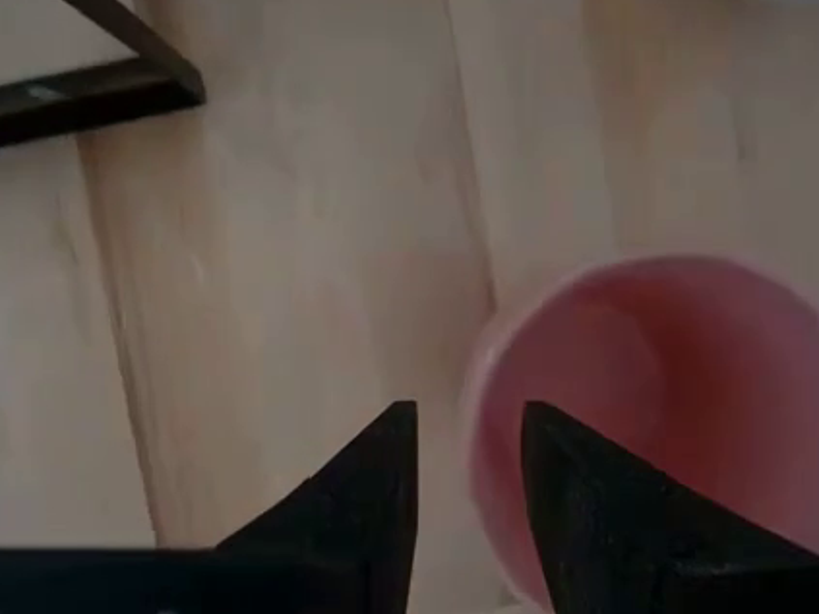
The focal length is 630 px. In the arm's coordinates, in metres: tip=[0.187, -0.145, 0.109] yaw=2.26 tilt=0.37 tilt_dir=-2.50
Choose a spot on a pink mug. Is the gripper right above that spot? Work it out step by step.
Pink mug: at (674, 347)
Where the gripper would land: (446, 387)
Error right in the image ~ 0.076 m
Error up in the image ~ 0.014 m
Image right, in the arm's axes = (cos(yaw), sin(yaw)) = (cos(2.26), sin(2.26)) = (-0.636, 0.772)
Image up, in the arm's axes = (-sin(yaw), cos(yaw)) = (-0.772, -0.636)
Move = error right * image right + error up * image up = 0.076 * (-0.636, 0.772) + 0.014 * (-0.772, -0.636) = (-0.059, 0.050) m
Target = tip + move = (0.187, -0.145) + (-0.059, 0.050) = (0.128, -0.095) m
Length of the move = sqrt((-0.059)**2 + 0.050**2) = 0.077 m
Lined up (within 0.02 m)? 0.077 >= 0.02, so no
